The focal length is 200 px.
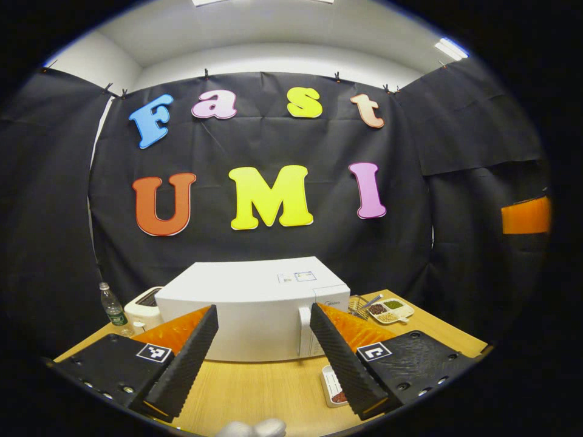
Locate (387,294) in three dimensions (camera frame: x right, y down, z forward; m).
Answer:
(0.389, 0.334, 0.645)

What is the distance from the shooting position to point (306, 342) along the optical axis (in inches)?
13.20

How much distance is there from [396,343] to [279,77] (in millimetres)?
1244

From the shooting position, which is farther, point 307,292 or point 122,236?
point 122,236

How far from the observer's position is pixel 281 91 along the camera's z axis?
2.721 ft

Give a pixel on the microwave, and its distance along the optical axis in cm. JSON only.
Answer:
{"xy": [251, 303], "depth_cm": 31.1}

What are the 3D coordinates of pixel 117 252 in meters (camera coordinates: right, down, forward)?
(-0.760, 0.175, 0.587)

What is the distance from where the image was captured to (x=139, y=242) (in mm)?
636

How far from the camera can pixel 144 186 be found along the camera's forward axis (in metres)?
0.654

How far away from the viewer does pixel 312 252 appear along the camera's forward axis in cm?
81.8

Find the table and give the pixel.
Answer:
(258,388)

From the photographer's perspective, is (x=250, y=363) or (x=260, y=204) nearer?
(x=250, y=363)

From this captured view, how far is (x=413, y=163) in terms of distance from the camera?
0.838 meters

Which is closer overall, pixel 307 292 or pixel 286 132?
pixel 307 292

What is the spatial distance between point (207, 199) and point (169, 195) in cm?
17.7

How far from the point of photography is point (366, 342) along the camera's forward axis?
0.081m

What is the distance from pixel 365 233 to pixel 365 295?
31.2 cm

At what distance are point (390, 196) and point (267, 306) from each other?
804mm

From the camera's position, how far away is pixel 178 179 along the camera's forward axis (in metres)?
0.710
